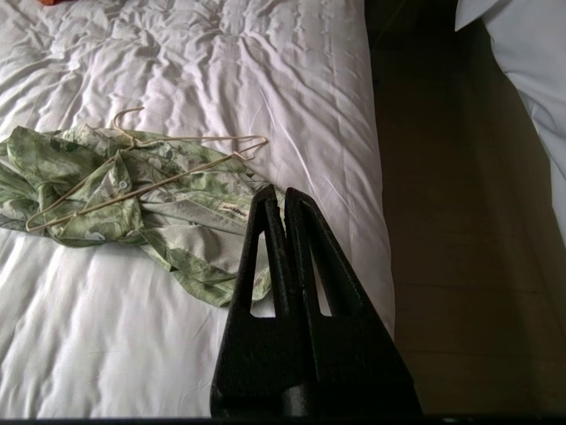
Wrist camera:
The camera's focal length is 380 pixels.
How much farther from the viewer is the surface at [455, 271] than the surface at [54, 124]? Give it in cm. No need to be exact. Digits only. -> 64
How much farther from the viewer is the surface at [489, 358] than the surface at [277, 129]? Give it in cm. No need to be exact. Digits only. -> 43
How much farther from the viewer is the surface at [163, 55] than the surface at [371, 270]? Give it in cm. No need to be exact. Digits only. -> 21
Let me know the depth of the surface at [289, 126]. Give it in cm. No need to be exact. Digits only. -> 71
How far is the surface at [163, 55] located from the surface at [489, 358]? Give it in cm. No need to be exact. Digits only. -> 120
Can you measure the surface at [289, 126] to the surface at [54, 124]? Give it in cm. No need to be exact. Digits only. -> 44
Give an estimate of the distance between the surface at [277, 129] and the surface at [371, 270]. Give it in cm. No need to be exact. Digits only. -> 31
